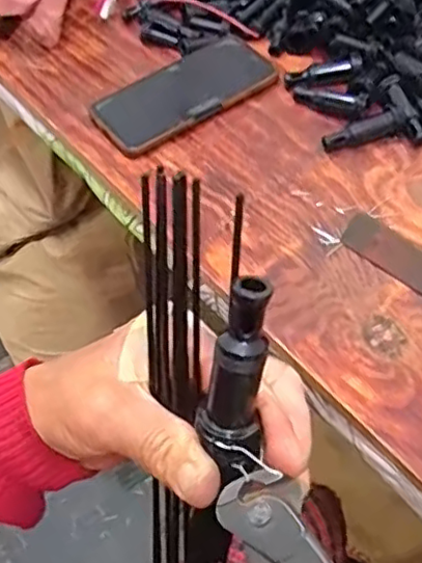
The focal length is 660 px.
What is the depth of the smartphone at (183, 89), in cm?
59.0
